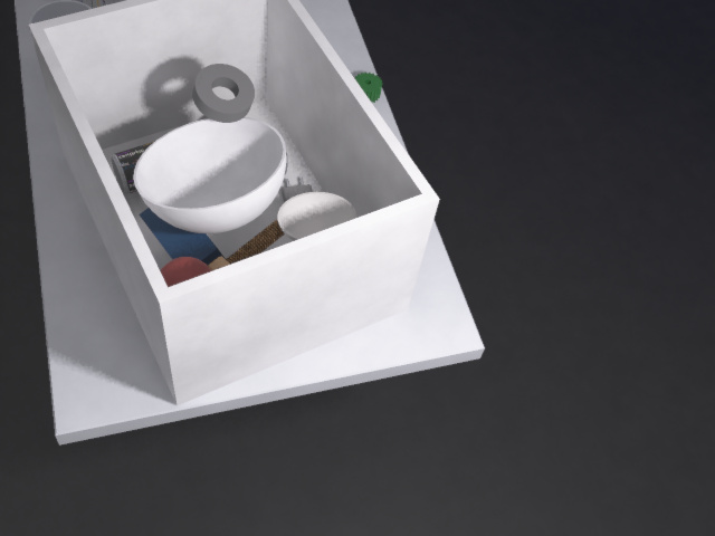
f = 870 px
Check if the bowl near (212, 174) is closer to camera than the gear near (370, 85).
=> yes
Depth-wise, which is further back, the point at (158, 249) or the point at (675, 305)?
=> the point at (675, 305)
Depth reading at the point at (174, 187), in centimetres?
=> 103 centimetres
What's the distance from my viewpoint to the point at (680, 359), in centimetres?
=> 204 centimetres
Which is at a greater distance from the camera, the point at (215, 418) or the point at (264, 132)?
=> the point at (215, 418)
For this image, determine the depth of the point at (361, 79). (in centimetres)
=> 125 centimetres
